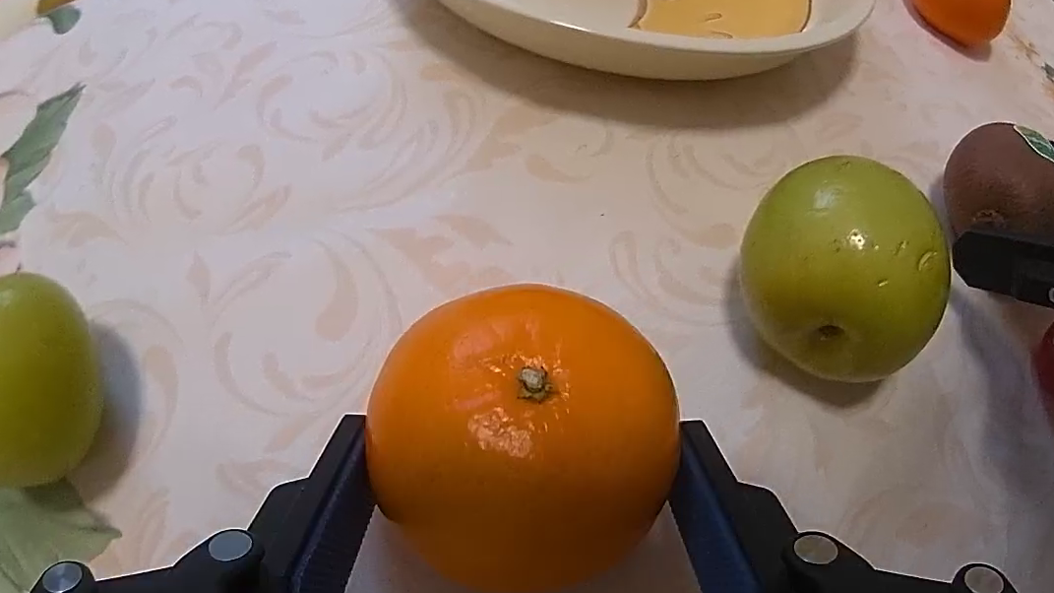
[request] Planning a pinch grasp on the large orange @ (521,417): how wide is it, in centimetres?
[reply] about 5.3 cm
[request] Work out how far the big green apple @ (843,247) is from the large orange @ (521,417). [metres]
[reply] about 0.076 m
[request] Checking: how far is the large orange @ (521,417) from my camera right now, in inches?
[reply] about 3.5 in
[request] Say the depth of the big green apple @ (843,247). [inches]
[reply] about 4.5 in
